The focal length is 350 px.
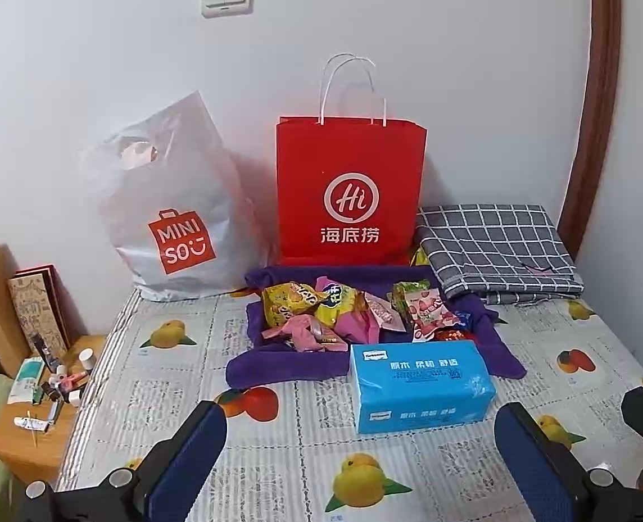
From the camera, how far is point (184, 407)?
0.366 m

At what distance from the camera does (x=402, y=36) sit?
0.528 metres

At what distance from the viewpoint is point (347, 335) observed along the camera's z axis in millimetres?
456

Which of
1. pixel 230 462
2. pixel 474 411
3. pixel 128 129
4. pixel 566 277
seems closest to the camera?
pixel 230 462

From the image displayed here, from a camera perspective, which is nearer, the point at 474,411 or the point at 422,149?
the point at 474,411

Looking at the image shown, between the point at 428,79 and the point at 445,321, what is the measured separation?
1.478 ft

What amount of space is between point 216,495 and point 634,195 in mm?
910

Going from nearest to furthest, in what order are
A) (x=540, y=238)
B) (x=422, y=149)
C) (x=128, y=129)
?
(x=128, y=129) < (x=422, y=149) < (x=540, y=238)

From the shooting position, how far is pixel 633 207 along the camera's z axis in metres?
0.521

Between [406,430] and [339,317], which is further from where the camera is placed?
[339,317]

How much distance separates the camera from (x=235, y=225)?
51.2 centimetres

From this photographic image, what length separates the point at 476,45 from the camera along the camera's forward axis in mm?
535

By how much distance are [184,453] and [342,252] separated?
20.18 inches

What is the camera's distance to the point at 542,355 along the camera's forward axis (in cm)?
43.5

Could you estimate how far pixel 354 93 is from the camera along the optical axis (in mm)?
578

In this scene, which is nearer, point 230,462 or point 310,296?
point 230,462

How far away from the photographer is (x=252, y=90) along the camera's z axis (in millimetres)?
557

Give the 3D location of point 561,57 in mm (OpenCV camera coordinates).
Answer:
(510, -489, 537)

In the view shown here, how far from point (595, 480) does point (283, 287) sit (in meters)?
0.428

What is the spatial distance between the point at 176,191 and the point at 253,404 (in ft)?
0.989

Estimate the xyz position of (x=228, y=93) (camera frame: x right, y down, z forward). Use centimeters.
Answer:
(-17.1, -30.2, 55.3)

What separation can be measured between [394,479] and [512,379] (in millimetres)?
228

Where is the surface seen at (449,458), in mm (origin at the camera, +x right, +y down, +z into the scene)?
(133, 208, 304)
